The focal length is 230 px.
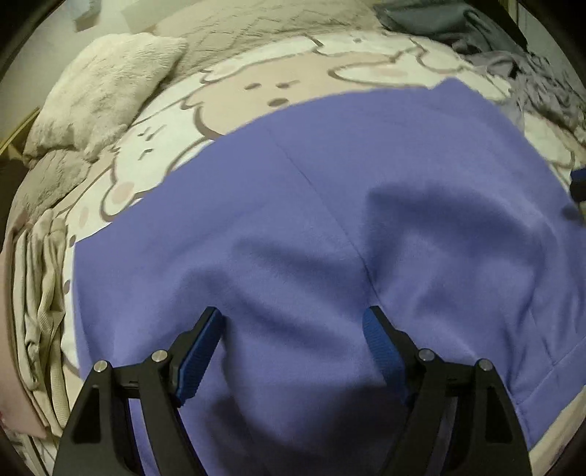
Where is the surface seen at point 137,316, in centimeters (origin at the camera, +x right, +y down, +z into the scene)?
(-11.3, 4.9, 13.3)

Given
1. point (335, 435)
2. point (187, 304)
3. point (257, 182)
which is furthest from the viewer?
point (257, 182)

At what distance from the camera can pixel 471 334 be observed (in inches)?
3.37

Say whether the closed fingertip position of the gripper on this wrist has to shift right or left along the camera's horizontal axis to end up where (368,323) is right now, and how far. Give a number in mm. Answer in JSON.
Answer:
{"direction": "right", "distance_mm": 37}

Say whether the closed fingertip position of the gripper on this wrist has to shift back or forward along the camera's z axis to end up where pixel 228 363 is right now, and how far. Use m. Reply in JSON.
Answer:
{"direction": "back", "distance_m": 0.022}

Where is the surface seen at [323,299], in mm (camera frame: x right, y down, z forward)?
(17, 25, 112)

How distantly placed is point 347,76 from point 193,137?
0.220m

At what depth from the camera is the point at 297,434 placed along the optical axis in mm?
86

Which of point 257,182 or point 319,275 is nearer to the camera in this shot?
point 319,275

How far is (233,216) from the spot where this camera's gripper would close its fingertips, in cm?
7.3

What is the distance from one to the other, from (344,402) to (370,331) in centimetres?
3.9

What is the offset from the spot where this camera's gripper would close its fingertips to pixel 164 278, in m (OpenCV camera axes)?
(-0.088, -0.014, 0.009)

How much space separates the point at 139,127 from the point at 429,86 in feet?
1.608

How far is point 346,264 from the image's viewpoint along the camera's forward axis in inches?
4.52

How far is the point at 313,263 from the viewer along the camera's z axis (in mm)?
119

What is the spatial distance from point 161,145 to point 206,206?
0.574ft

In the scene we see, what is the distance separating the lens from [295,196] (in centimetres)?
14.7

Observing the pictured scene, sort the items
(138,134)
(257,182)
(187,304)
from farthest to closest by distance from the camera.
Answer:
(138,134) → (257,182) → (187,304)

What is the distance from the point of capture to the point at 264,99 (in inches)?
9.13

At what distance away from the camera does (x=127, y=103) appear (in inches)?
11.97

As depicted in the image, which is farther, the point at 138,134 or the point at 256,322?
the point at 138,134

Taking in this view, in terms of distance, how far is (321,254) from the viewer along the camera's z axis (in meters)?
0.119

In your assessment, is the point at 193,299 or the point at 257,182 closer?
the point at 193,299

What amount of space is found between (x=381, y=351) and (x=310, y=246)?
0.067m

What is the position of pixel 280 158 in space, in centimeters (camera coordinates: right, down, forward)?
(-0.8, -7.2, 16.7)

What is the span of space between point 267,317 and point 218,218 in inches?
3.27

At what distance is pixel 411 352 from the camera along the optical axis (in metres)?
0.068
